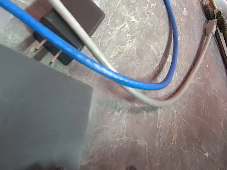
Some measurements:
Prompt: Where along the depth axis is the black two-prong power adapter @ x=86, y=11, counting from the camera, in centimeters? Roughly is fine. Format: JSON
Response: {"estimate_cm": 15}

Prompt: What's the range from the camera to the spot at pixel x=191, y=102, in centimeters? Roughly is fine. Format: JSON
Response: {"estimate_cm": 24}

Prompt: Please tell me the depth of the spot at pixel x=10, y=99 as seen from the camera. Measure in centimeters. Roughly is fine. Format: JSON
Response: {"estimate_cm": 10}

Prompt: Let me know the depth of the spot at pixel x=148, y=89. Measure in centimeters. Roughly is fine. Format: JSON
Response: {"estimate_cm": 17}

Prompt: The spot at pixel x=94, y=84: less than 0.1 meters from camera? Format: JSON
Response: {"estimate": false}

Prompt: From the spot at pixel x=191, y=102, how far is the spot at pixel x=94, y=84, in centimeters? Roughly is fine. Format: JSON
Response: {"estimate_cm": 13}

